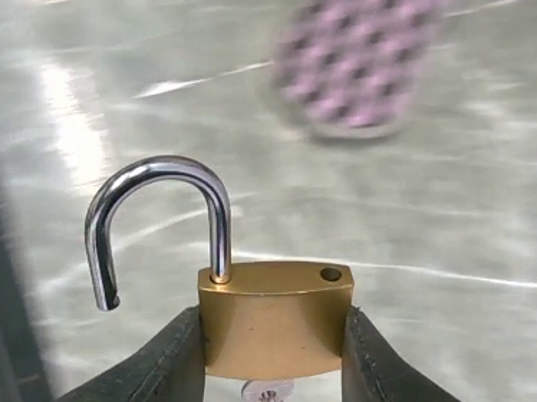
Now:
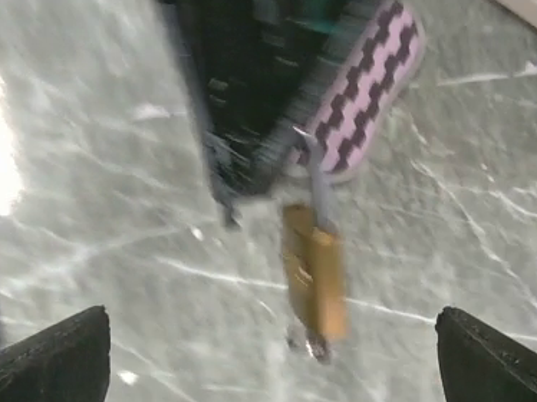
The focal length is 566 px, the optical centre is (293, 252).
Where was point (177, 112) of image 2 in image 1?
[189, 83]
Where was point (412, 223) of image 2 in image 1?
[477, 173]
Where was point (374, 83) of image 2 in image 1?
[418, 14]
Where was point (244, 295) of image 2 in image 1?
hidden
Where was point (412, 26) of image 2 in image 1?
out of view
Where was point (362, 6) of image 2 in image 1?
moved
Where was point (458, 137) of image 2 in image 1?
[524, 65]
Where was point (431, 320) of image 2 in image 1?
[509, 283]
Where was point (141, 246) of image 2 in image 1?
[174, 232]
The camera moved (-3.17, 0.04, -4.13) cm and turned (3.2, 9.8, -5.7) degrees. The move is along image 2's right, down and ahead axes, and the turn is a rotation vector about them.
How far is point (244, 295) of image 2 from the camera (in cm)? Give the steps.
Same point in image 1: hidden, so can't triangulate
Estimated depth ~ 39.5 cm
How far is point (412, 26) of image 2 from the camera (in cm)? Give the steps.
Same point in image 1: out of view, so can't triangulate
Estimated depth ~ 40.8 cm
